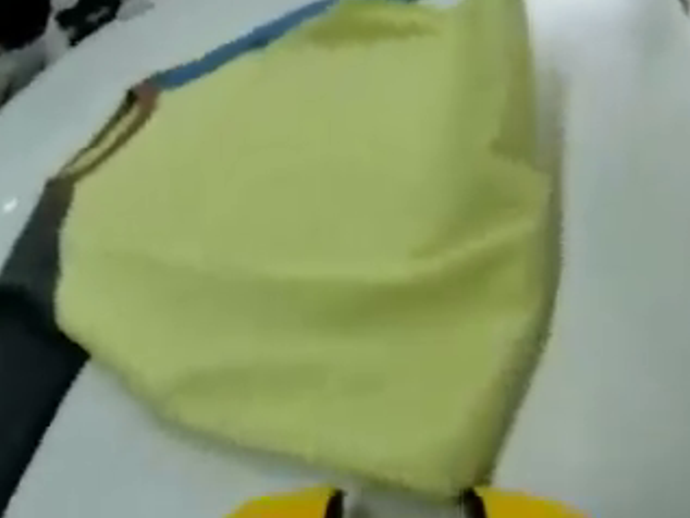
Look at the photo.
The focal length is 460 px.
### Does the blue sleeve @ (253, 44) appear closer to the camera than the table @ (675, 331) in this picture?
No.

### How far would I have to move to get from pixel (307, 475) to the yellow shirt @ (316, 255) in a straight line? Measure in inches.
3.6 inches.

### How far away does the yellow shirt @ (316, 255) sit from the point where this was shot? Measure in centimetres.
19.5 centimetres.

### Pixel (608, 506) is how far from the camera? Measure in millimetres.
106 millimetres.

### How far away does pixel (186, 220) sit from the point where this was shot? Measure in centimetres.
24.8 centimetres.

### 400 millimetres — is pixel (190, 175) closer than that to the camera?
Yes.

